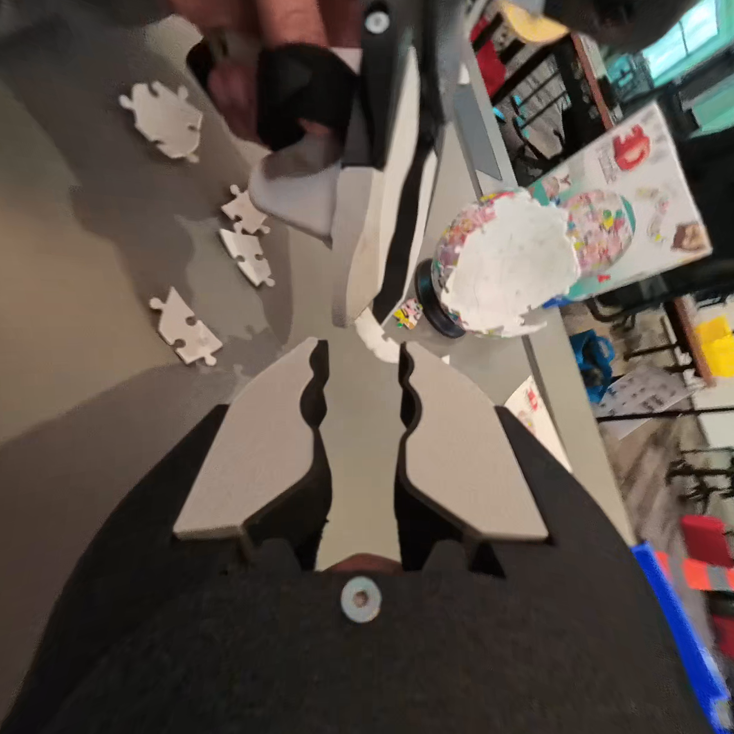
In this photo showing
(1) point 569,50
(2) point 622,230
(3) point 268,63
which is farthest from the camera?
(1) point 569,50

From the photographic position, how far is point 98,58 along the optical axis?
193mm

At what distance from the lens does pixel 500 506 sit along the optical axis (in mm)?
66

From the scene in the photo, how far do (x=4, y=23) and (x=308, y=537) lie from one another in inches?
12.44

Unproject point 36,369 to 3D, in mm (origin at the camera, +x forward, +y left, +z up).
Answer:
(142, 144, -2)

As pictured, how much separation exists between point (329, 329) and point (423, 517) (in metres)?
0.20

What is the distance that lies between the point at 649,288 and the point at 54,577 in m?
1.98

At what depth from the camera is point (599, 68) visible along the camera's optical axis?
1919 mm

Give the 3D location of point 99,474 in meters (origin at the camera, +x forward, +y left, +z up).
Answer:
(0.147, 0.121, -0.049)

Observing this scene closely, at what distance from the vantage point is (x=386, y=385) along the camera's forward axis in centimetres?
27.4

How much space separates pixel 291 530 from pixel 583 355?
2376mm

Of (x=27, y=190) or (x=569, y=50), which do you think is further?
(x=569, y=50)

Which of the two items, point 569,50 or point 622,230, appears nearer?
point 622,230

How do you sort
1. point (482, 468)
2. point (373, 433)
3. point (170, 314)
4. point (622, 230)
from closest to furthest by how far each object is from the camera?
point (482, 468) < point (170, 314) < point (373, 433) < point (622, 230)

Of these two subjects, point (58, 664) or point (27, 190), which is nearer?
point (58, 664)

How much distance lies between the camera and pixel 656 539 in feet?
8.77

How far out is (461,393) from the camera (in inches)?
3.84

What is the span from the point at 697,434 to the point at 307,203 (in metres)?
6.65

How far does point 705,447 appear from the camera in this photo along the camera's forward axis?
4660 millimetres

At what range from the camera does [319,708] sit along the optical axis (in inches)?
1.52

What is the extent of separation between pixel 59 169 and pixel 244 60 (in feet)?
0.36

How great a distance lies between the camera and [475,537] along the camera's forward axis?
0.06 metres

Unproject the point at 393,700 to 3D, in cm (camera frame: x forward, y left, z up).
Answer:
(3.9, -0.3, -4.1)
